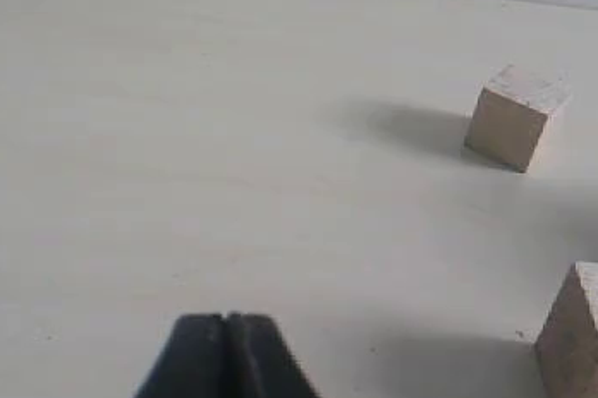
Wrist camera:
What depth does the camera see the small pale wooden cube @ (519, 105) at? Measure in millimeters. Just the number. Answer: 460
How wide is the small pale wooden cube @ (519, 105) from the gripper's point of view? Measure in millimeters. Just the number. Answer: 38
